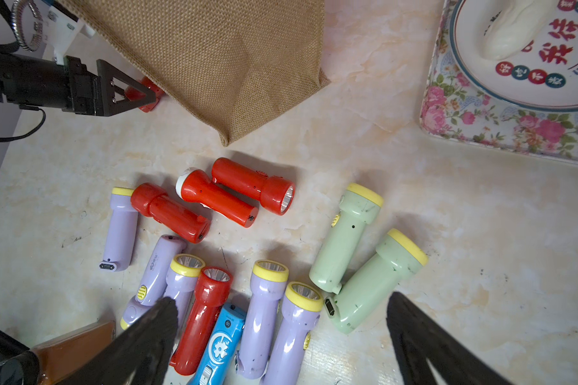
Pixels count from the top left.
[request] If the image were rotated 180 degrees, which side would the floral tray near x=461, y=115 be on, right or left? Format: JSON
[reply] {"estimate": "left"}
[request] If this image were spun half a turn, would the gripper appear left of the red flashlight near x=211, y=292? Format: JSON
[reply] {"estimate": "yes"}
